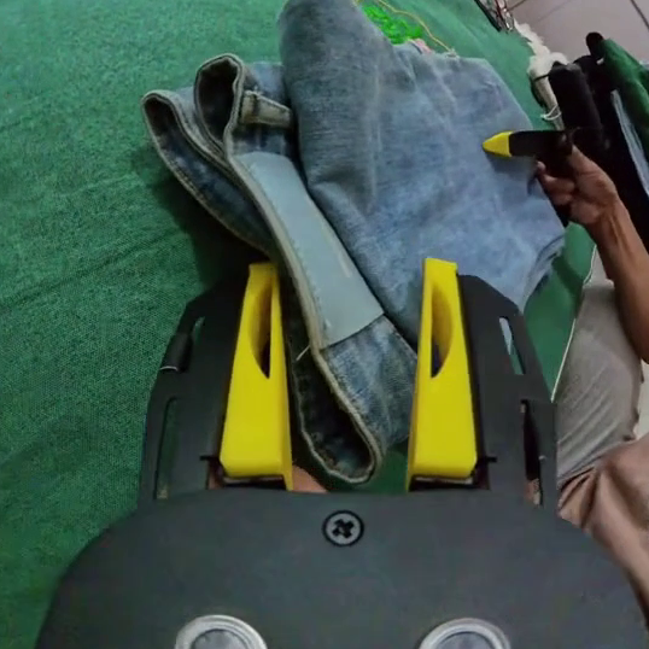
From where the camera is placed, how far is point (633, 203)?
1.841 ft

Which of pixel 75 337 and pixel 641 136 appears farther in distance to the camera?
pixel 641 136

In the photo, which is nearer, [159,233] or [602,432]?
[159,233]

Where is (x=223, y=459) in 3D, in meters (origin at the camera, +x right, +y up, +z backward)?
(-0.022, -0.029, -0.070)

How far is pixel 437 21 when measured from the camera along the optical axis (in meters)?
0.372

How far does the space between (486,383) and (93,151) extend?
19.6cm

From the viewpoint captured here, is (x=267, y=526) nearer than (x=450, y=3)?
Yes

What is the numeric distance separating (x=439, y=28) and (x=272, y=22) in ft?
1.118

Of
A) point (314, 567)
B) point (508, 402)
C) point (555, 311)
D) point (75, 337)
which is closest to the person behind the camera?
point (314, 567)

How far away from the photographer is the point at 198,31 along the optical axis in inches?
6.75

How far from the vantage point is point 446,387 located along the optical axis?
0.258ft

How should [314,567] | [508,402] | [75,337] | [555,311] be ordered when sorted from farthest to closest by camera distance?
[555,311] → [75,337] → [508,402] → [314,567]

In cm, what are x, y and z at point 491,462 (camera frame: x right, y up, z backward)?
(3.5, -3.1, -6.6)

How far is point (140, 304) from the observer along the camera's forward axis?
14.7 centimetres

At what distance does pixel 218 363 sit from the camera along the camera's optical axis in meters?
0.088

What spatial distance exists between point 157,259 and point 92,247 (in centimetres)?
3.2

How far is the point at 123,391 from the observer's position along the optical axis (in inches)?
5.49

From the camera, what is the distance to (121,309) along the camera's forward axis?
0.466ft

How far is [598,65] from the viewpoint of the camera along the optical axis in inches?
18.09

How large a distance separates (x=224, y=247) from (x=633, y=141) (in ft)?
2.817

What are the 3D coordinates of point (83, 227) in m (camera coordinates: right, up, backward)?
(-0.114, 0.041, -0.134)

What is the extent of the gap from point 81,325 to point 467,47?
25.06 inches

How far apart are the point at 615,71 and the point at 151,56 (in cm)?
85.8
